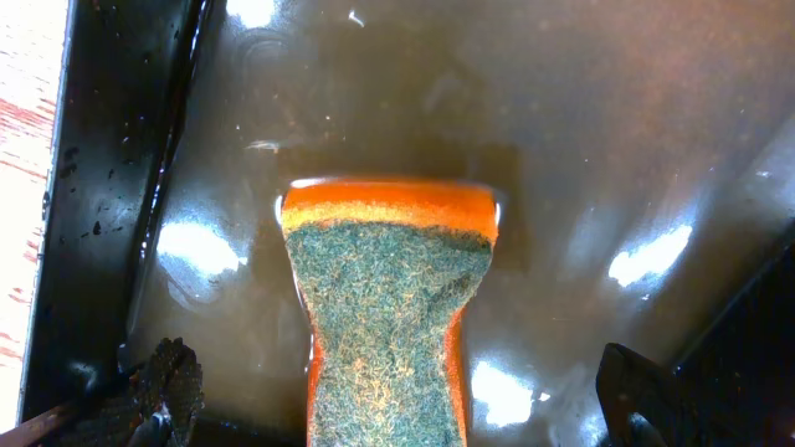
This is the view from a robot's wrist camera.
Estimate how far from the lens the sponge at (390,240) is. Use centimetres. Return JSON. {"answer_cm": 9.3}
In the gripper frame, where vertically is the sponge at (390,240) compared with the gripper's line of pointing in centimetres? Return JSON. Positive means down. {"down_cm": -2.8}
Sideways adjustment for the sponge at (390,240) in centimetres? Return JSON. Use signs: + is right. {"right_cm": -0.1}
